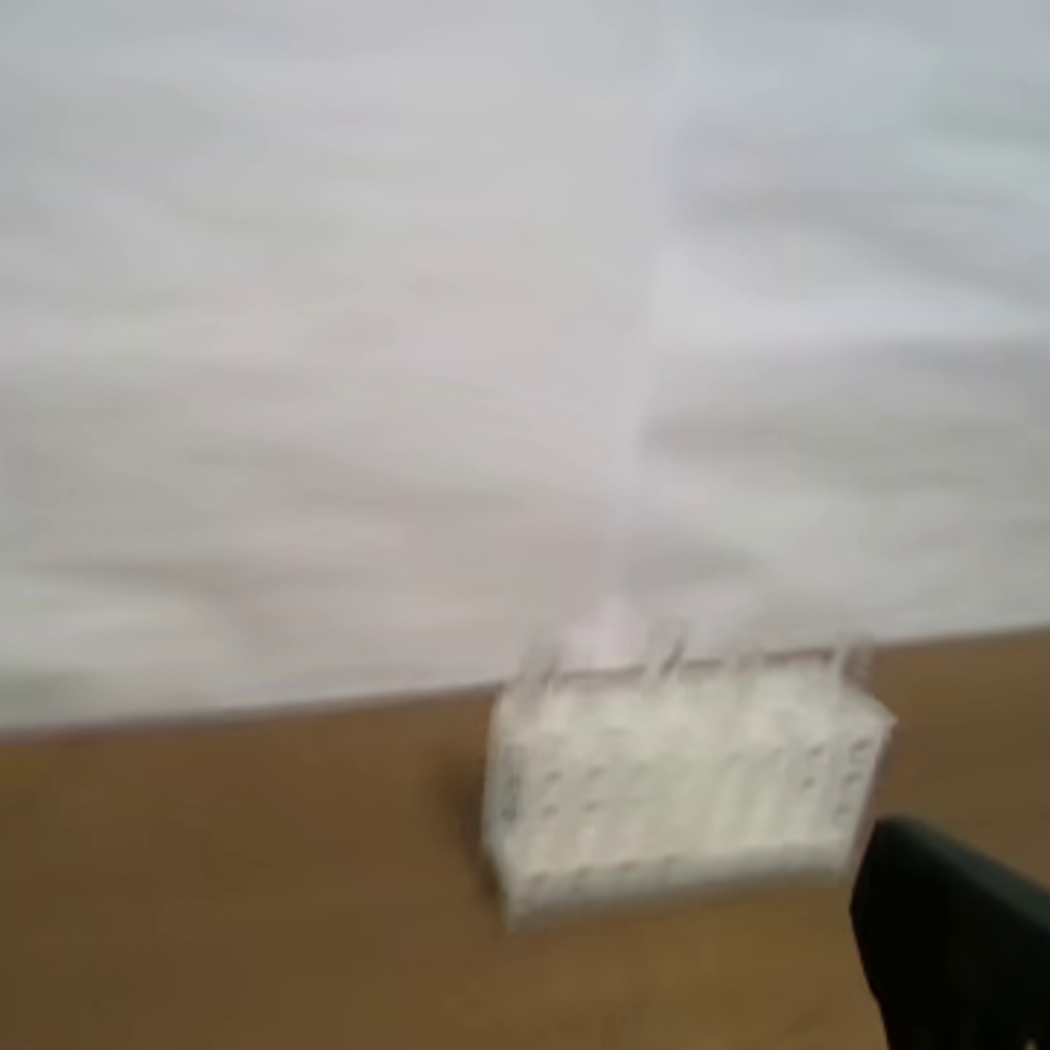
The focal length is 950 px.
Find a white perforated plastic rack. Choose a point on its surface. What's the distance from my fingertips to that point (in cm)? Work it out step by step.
Where the fingertips would meet: pixel (393, 876), depth ≈ 9.7 cm
White perforated plastic rack: pixel (678, 771), depth ≈ 43.5 cm
Forward = object depth - fingertip depth = 43.5 - 9.7 = 33.8 cm
Right of the fingertips ≈ 13.2 cm
Down from the fingertips ≈ 7.7 cm
Total distance = sqrt(forward^2 + right^2 + down^2) = sqrt(33.8^2 + 13.2^2 + 7.7^2) = 37.1 cm
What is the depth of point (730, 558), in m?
0.621
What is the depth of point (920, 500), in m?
0.634
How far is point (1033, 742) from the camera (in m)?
0.577
